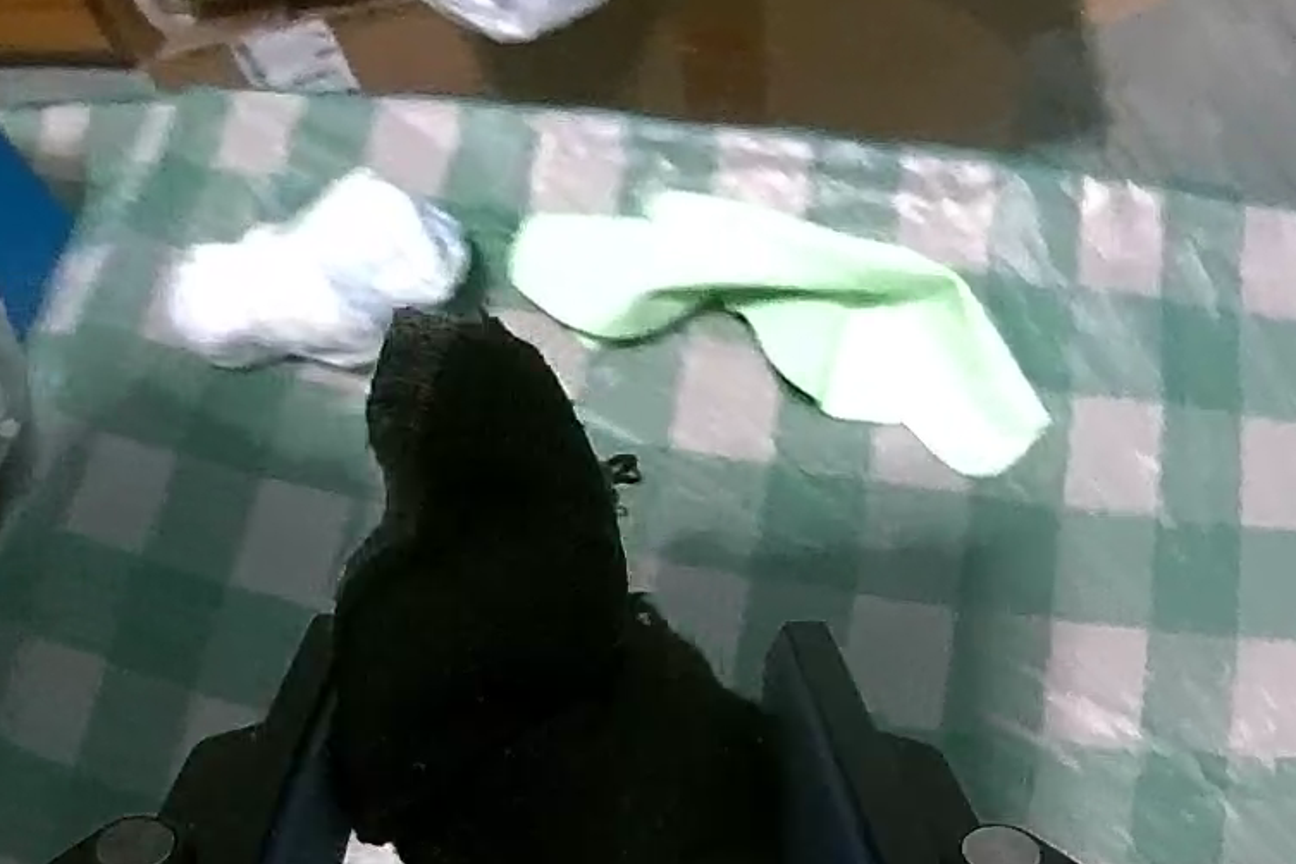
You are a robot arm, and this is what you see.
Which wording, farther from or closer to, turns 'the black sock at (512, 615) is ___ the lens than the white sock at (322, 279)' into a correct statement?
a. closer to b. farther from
a
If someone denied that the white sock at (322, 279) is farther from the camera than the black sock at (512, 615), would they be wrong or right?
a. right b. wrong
b
